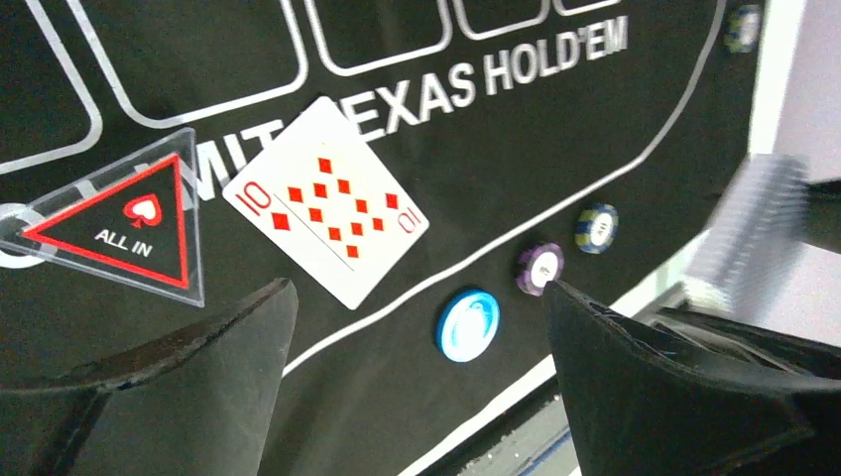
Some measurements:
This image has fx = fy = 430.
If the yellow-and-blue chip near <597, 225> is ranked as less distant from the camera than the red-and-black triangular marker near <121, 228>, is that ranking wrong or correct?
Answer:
wrong
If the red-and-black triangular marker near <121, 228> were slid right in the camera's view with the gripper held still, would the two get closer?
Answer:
yes
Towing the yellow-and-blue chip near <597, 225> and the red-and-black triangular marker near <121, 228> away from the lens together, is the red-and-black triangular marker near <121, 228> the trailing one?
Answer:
yes
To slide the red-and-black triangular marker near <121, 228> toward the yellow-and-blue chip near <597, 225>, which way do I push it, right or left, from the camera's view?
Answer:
right
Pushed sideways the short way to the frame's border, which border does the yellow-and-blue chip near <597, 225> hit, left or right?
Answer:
right
